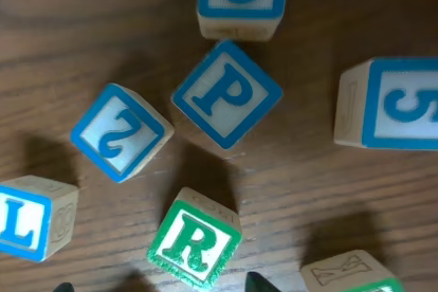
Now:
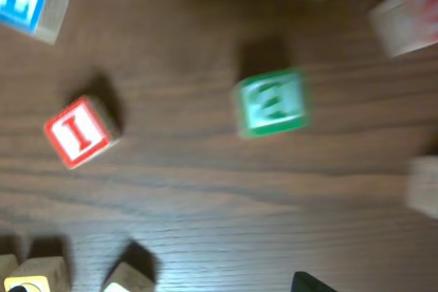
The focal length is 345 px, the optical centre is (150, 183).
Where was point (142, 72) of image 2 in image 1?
hidden
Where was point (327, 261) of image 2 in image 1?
out of view
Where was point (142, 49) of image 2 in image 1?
hidden
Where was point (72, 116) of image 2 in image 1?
out of view
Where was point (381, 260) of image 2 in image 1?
out of view
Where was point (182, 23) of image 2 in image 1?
[218, 206]
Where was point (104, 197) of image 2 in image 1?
out of view
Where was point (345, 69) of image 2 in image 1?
out of view
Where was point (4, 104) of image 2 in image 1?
out of view
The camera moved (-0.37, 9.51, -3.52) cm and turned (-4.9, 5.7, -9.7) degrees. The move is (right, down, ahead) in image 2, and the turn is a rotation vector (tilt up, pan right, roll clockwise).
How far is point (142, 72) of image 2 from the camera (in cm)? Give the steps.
Same point in image 1: hidden, so can't triangulate
Depth ≈ 21.1 cm
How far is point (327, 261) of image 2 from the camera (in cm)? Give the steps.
Same point in image 1: out of view, so can't triangulate
Depth ≈ 21.9 cm
